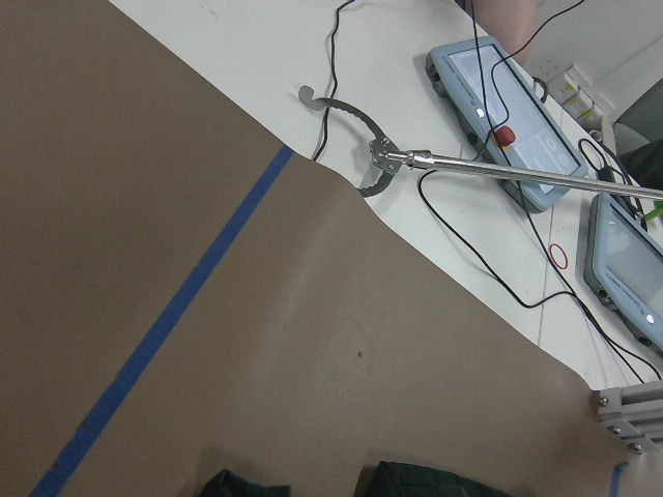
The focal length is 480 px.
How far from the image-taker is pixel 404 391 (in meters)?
0.342

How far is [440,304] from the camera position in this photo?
0.398 metres

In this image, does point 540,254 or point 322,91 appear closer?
point 322,91

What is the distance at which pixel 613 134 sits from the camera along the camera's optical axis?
1481 millimetres

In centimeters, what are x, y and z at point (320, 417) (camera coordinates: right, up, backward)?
(-0.7, -10.3, -29.9)

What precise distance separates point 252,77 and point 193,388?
384 mm

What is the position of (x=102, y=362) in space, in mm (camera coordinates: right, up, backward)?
(-117, -57, -246)

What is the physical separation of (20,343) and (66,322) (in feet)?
0.072

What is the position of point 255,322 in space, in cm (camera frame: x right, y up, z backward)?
(-4.8, -4.5, -30.1)

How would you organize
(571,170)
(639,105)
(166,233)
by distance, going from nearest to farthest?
(166,233)
(571,170)
(639,105)

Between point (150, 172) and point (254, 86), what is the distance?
0.874 ft

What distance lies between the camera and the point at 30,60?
0.290 m

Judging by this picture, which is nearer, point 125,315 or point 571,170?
point 125,315

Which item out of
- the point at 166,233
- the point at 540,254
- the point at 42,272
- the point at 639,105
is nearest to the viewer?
the point at 42,272

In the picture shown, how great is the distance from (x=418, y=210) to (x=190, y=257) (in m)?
0.366

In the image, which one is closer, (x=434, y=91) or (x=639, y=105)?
(x=434, y=91)

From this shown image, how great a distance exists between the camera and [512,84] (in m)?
0.825

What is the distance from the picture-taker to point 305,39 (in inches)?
24.28

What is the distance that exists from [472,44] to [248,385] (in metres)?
0.724

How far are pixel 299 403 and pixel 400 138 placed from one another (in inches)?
17.20

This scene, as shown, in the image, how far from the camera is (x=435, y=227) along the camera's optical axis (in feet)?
1.991

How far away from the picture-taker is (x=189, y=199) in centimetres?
31.1

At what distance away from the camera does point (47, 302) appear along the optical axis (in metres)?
0.243
